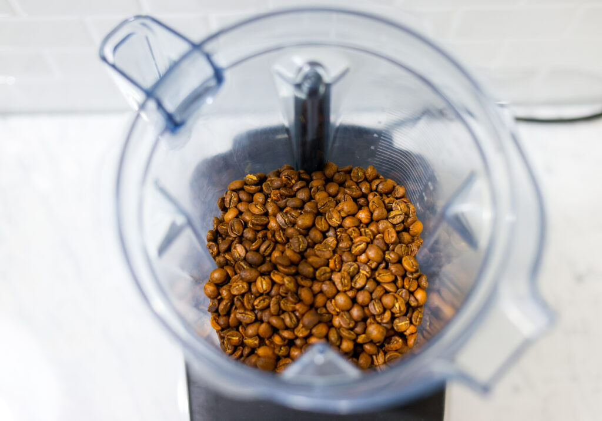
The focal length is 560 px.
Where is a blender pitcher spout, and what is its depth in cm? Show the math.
Position in the image: (159, 68)
Edge pixels: (107, 35), (207, 98)
Size in pixels = sqrt((207 - 107)^2 + (98 - 35)^2) = 118 px
True size ≈ 4.9 cm
Distance = focal length * true size / size in pixels = 560 * 4.9 / 118 = 23.3 cm
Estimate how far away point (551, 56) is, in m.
0.333
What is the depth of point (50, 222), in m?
0.339
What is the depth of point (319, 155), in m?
0.280
